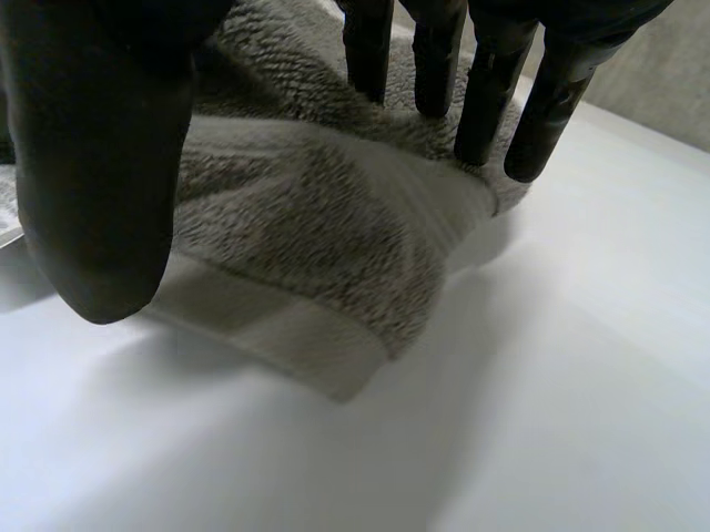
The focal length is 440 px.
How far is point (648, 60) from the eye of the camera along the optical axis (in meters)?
0.577

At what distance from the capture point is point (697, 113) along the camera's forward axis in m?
0.559

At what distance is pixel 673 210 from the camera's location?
398 mm

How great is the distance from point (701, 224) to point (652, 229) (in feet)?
0.221

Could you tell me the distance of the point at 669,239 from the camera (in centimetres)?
35.6

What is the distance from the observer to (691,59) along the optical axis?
0.548 m

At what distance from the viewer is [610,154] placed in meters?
0.472

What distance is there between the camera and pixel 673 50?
55.8 centimetres

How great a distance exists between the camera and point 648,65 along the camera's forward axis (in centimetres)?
57.9

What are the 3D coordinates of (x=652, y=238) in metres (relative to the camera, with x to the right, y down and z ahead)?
(0.245, -0.019, 0.352)

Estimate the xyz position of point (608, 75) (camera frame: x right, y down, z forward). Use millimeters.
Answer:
(365, -264, 613)
